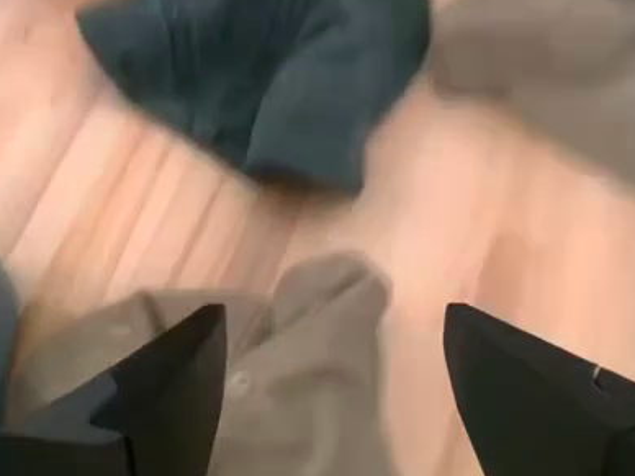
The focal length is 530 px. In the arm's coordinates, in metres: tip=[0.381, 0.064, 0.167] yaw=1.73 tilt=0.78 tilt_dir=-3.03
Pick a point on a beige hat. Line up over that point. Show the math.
Beige hat: at (298, 473)
Spot straight below the gripper: (305, 404)
Offset right in the image: about -0.003 m
Offset up in the image: about -0.026 m
Image right, in the arm's axes = (cos(yaw), sin(yaw)) = (cos(1.73), sin(1.73)) = (-0.159, 0.987)
Image up, in the arm's axes = (-sin(yaw), cos(yaw)) = (-0.987, -0.159)
Move = offset right * image right + offset up * image up = -0.003 * (-0.159, 0.987) + (-0.026) * (-0.987, -0.159) = (0.026, 0.001) m
New position = tip + move = (0.381, 0.064) + (0.026, 0.001) = (0.407, 0.065) m
Distance to move = sqrt(0.026^2 + 0.001^2) = 0.026 m
Lined up before the move (within 0.02 m)? 0.026 >= 0.02, so no
